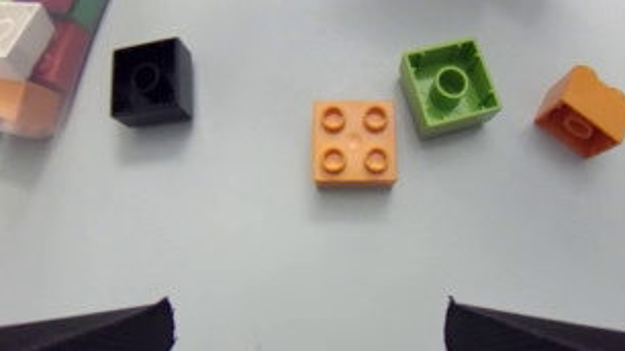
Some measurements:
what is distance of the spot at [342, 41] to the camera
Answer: 20.1 centimeters.
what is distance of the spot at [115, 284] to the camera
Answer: 19.2 centimeters.
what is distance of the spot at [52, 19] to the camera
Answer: 17.5 centimeters.
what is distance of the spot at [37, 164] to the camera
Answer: 20.6 centimeters.
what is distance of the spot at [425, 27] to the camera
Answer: 19.9 centimeters.
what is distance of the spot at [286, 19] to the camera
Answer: 20.5 centimeters.
